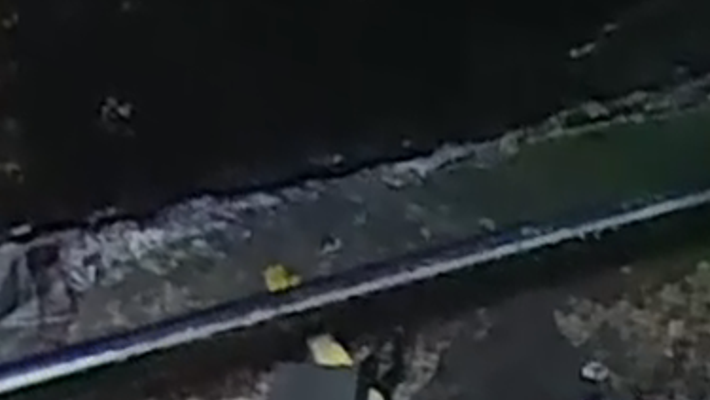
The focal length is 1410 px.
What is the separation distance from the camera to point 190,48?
2.352 feet

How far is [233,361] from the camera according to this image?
0.704m

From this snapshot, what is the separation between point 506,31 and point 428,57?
0.152ft

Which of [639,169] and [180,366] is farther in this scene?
[639,169]

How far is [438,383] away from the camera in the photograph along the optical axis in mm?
664

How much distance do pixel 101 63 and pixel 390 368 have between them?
20.7 cm

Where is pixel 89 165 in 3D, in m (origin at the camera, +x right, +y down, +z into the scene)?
(-0.136, -0.018, 0.751)

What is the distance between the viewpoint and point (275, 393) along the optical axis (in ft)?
2.279

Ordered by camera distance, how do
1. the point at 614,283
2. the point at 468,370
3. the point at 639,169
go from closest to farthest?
the point at 468,370
the point at 614,283
the point at 639,169

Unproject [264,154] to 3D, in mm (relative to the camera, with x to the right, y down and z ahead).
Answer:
(-49, -25, 777)

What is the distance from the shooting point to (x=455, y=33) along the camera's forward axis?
0.761m

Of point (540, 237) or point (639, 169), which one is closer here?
point (540, 237)

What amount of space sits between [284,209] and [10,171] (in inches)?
5.76

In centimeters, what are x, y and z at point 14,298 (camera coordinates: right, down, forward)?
(-17.1, 4.9, 73.8)

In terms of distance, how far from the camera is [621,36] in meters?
0.799

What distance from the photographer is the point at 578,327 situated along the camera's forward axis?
0.715 m

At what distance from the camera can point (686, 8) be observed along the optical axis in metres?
0.798

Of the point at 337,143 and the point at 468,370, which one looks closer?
the point at 468,370

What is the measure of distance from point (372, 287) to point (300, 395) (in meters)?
0.062

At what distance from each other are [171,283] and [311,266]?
0.247ft

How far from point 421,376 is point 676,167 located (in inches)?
9.13

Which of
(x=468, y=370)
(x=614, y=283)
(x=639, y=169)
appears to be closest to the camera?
(x=468, y=370)

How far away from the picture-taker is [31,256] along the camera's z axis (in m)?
0.755
